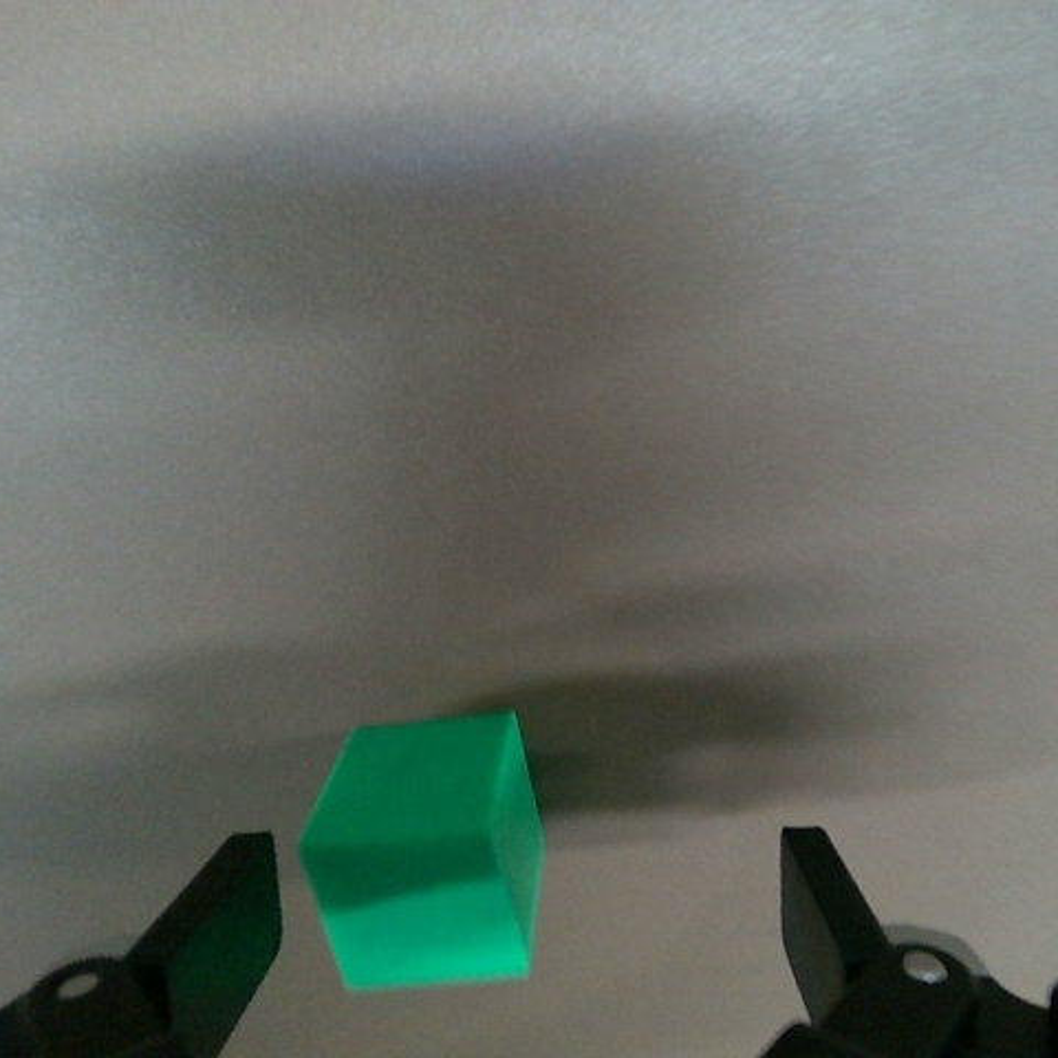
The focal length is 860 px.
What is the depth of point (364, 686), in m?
0.182
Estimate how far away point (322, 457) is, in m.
0.162
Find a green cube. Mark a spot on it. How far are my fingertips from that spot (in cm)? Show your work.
Where the fingertips would meet: pixel (531, 843), depth ≈ 16.4 cm
Green cube: pixel (422, 838), depth ≈ 15.0 cm
Forward = object depth - fingertip depth = 15.0 - 16.4 = -1.4 cm
Right of the fingertips ≈ -1.8 cm
Down from the fingertips ≈ -0.6 cm
Distance = √(forward² + right² + down²) = √((-1.4)² + (-1.8)² + (-0.6)²) = 2.4 cm
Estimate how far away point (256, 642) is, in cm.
17.8
